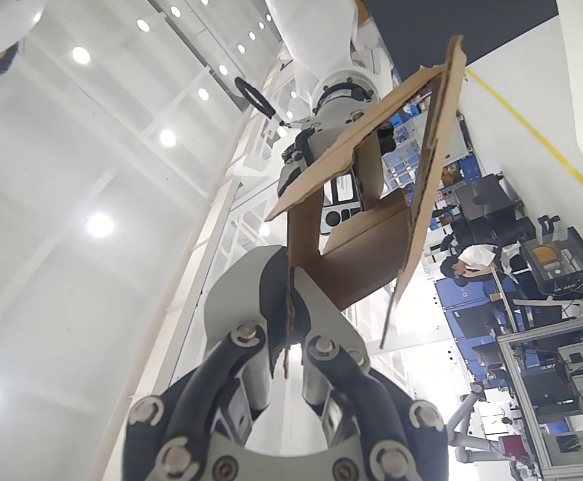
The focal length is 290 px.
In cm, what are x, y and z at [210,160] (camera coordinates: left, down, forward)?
(235.2, -230.8, 844.5)

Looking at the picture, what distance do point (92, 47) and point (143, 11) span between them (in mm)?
2179

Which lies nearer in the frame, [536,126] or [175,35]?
[536,126]

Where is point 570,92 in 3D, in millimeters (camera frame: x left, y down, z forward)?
(-1685, -902, 1692)

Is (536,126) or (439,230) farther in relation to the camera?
(439,230)

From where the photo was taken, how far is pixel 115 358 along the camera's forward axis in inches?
199.91

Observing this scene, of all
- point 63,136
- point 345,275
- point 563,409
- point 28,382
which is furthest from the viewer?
point 63,136

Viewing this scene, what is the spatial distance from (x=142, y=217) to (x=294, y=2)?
22.723ft

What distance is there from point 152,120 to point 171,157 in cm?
98.6

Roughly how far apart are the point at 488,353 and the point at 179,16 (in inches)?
415.42

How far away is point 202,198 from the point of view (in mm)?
7833

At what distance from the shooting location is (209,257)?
21.356ft

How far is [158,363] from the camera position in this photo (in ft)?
15.711

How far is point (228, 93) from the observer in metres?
9.432

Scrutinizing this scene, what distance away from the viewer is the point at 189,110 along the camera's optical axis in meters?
8.259

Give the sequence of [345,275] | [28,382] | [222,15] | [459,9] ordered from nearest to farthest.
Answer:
1. [345,275]
2. [459,9]
3. [28,382]
4. [222,15]

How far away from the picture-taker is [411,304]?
766.3cm

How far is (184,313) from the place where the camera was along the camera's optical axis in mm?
5460

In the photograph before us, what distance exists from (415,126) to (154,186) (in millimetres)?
5947

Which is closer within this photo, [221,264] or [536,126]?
[536,126]

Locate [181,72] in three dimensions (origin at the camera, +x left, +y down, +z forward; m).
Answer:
(3.107, -4.723, 8.284)

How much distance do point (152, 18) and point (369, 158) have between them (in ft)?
34.083

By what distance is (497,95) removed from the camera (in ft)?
9.800
